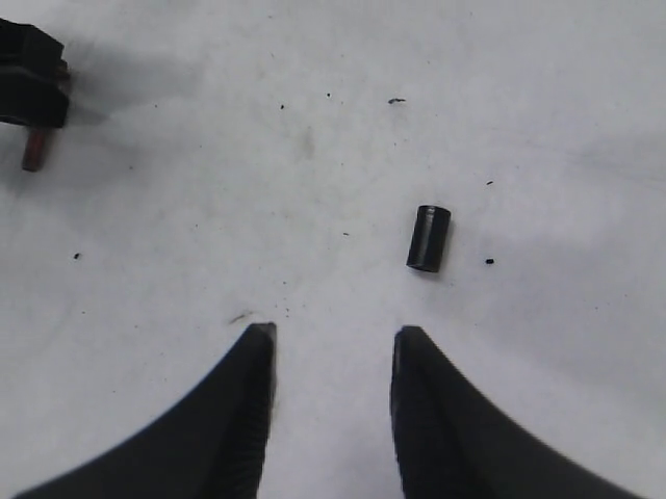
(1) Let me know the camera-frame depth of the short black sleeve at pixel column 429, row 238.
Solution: The depth is 10.9 inches.
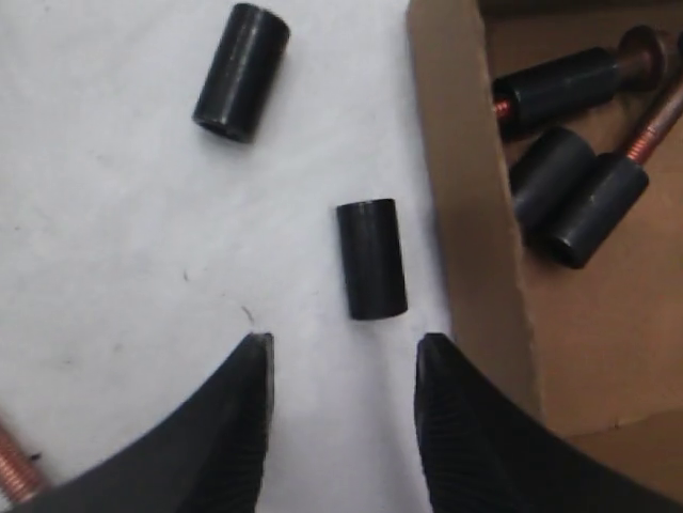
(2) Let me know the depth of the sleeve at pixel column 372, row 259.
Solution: The depth is 5.9 inches.
